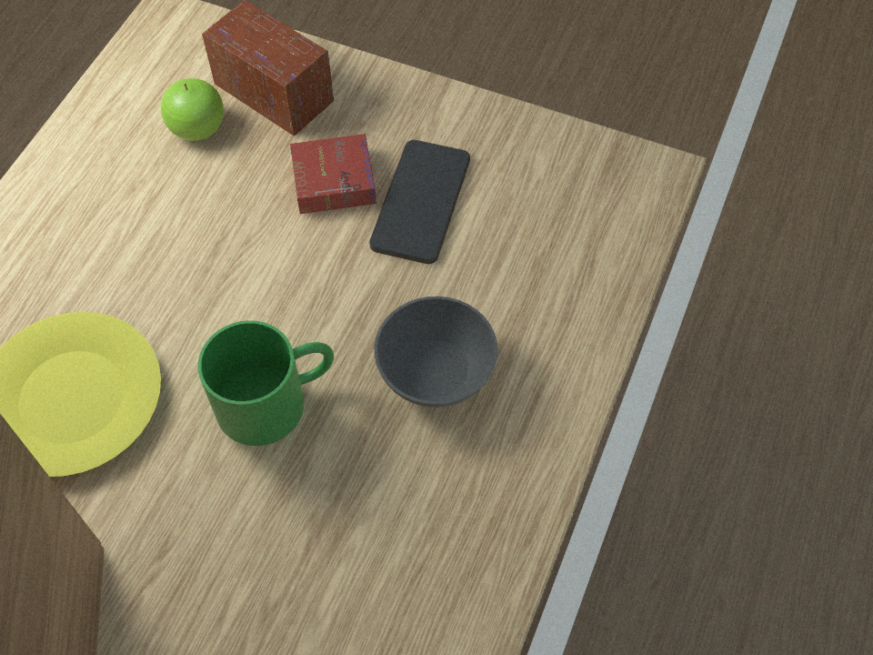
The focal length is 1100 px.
**Range to the box at pixel <333, 174>? Reply in plain English.**
Roughly 1.153 meters from the viewpoint.

**Nearer to camera: the point at <783, 164>, or the bowl at pixel <436, 351>? Reply in plain English.**
Going with the bowl at pixel <436, 351>.

**Compare the point at <680, 352> with the plate at pixel <77, 388>: which one is closer to the camera? Reply in plain English.**
The plate at pixel <77, 388>, I think.

